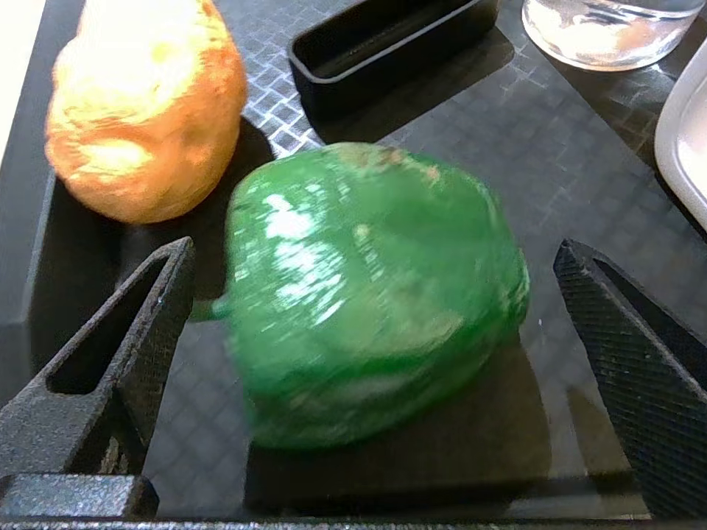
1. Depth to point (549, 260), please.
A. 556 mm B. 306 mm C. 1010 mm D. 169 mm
D.
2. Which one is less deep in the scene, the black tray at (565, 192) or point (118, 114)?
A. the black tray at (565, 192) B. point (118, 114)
B.
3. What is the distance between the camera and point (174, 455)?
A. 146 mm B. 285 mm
A.
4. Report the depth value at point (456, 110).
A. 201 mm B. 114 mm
A.
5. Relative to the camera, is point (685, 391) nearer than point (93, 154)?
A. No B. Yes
B.
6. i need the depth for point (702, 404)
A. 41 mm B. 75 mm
B.
